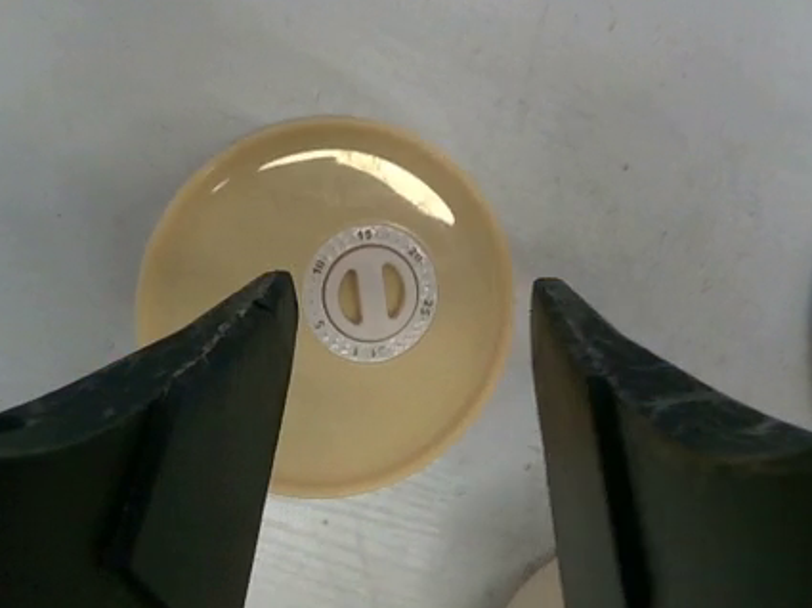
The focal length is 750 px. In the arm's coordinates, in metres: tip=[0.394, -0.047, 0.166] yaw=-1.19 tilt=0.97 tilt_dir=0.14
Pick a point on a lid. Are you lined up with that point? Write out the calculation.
Lid: at (388, 243)
Where the gripper would land if lowered straight down: (328, 275)
Offset right in the image: about 0.019 m
Offset up in the image: about 0.010 m
Image right, in the arm's axes = (cos(yaw), sin(yaw)) = (cos(-1.19), sin(-1.19)) = (0.372, -0.928)
Image up, in the arm's axes = (-sin(yaw), cos(yaw)) = (0.928, 0.372)
Move = offset right * image right + offset up * image up = 0.019 * (0.372, -0.928) + 0.010 * (0.928, 0.372) = (0.016, -0.014) m
Goal = tip + move = (0.394, -0.047) + (0.016, -0.014) = (0.410, -0.061) m
Distance to move = sqrt(0.016^2 + (-0.014)^2) = 0.021 m
Lined up (within 0.02 m)? 0.021 >= 0.02, so no
